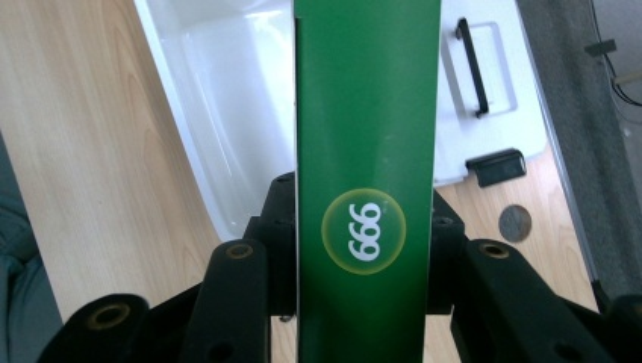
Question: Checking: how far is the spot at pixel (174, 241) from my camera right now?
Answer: About 34 centimetres from the camera.

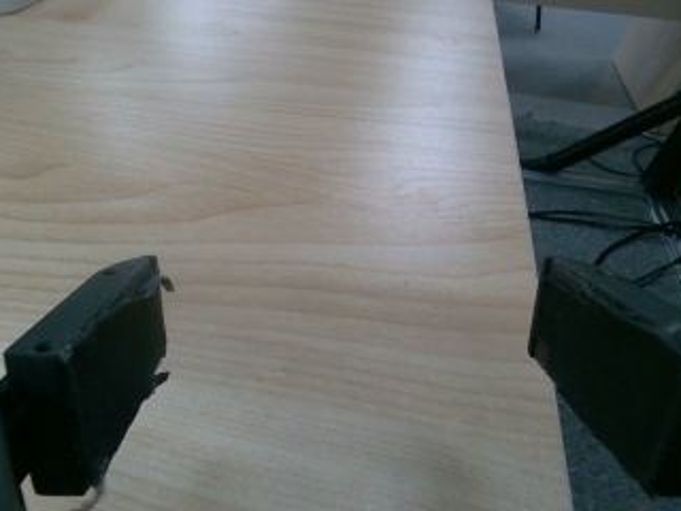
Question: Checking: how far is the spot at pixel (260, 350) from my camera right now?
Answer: About 14 centimetres from the camera.

